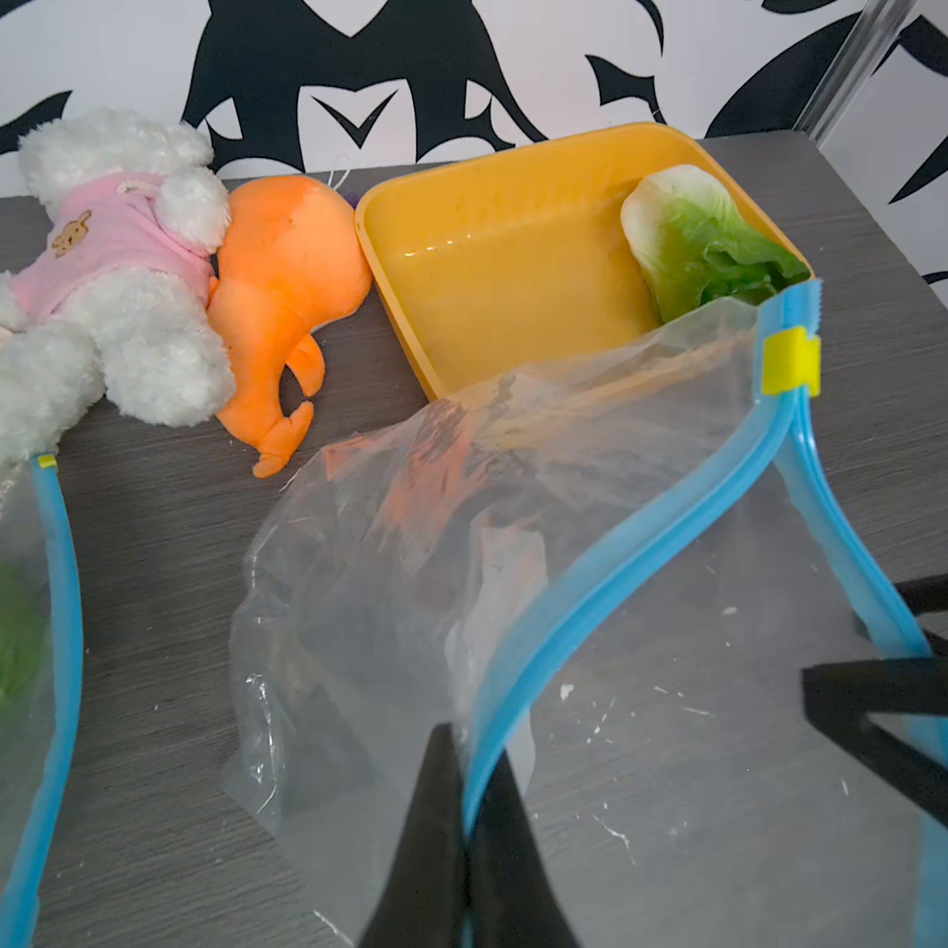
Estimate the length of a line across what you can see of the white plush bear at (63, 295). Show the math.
Real size: about 21.7 cm
Edges: (59, 119), (67, 428)
Size in the image = sqrt((67 - 59)^2 + (428 - 119)^2) = 309 px
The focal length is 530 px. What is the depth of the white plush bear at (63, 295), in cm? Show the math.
Distance from the camera = focal length * real size / size in the image = 530 * 21.7 / 309 = 37.2 cm
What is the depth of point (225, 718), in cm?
32.3
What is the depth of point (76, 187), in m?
0.377
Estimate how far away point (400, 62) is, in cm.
50.1
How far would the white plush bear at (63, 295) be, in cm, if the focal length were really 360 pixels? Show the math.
Distance from the camera = focal length * real size / size in the image = 360 * 21.7 / 309 = 25.3 cm
